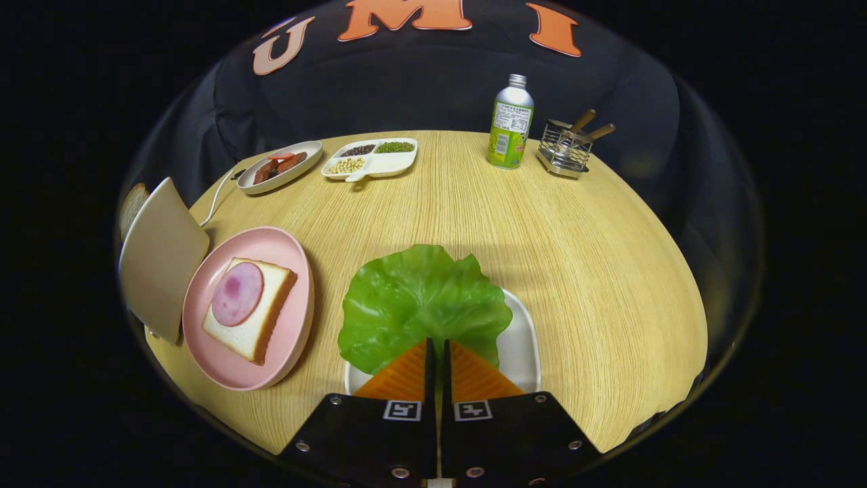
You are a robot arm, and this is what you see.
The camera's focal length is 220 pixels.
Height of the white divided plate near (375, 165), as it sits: 0.018 meters.
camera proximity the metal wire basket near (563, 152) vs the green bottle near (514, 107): The green bottle.
